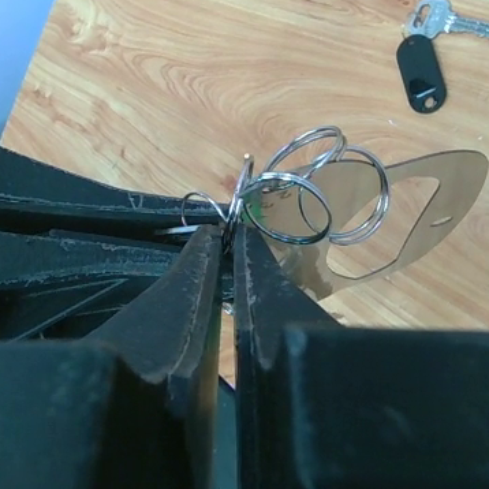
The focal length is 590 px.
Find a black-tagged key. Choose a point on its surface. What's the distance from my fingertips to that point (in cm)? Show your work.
Where the fingertips would meet: pixel (204, 244), depth ≈ 14.9 cm
Black-tagged key: pixel (415, 56), depth ≈ 33.7 cm
Forward = object depth - fingertip depth = 33.7 - 14.9 = 18.8 cm
Right of the fingertips ≈ 11.5 cm
Down from the fingertips ≈ -8.5 cm
Straight-line distance = √(forward² + right² + down²) = √(18.8² + 11.5² + (-8.5)²) = 23.6 cm
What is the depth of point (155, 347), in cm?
7.5
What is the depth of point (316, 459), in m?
0.031
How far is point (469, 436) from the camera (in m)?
0.031
